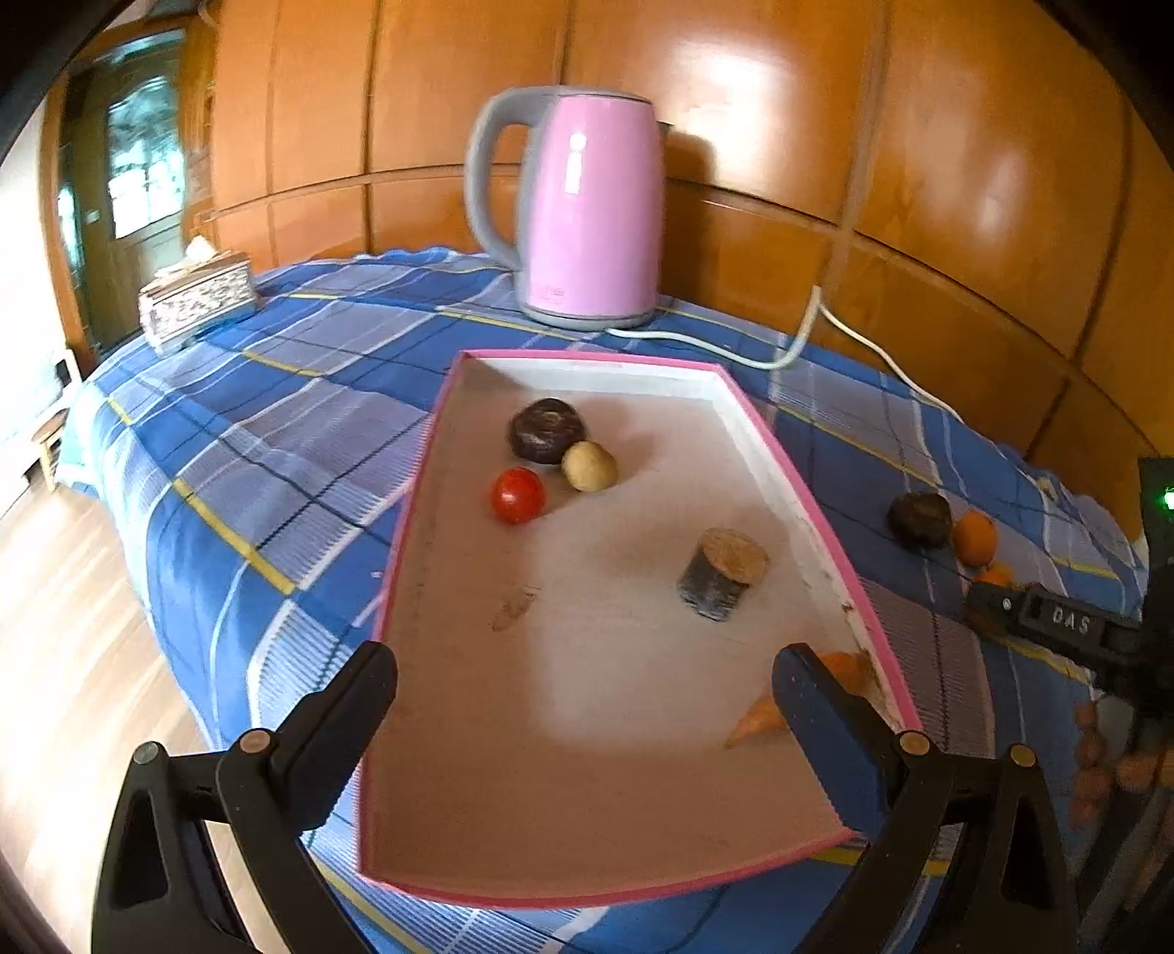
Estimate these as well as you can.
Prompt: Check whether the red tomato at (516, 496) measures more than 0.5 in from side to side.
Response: yep

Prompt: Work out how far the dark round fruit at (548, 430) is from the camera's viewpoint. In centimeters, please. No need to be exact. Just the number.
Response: 24

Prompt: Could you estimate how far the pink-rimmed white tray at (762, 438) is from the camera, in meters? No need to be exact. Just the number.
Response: 0.25

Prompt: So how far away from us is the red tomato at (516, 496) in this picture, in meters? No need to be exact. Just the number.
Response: 0.20

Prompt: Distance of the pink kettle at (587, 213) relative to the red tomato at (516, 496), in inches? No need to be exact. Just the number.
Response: 11

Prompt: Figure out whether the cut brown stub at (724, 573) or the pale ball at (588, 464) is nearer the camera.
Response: cut brown stub

